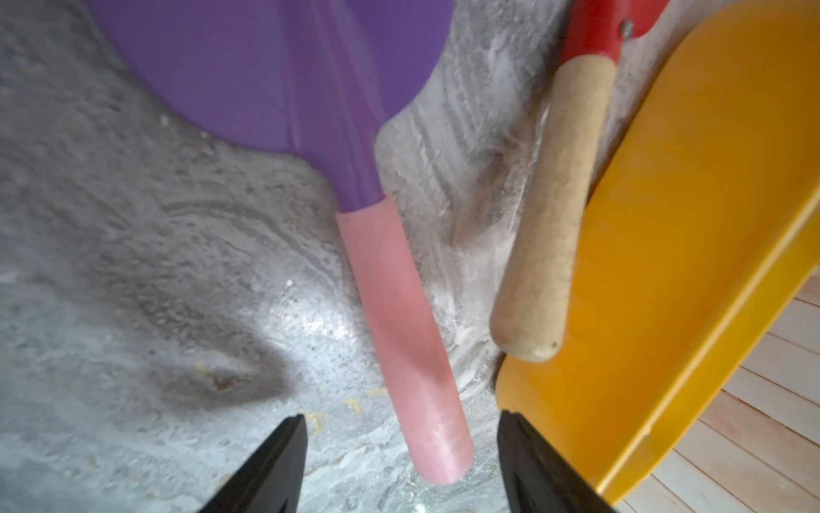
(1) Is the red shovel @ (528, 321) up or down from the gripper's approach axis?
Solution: Up.
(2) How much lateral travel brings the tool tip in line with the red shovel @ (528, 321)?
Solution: Right by 1.5 inches.
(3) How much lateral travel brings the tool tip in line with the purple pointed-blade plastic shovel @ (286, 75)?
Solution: Left by 1.0 inches.
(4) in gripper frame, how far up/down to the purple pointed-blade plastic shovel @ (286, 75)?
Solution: Up by 3.7 inches.
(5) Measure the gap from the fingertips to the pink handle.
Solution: 1.3 inches.
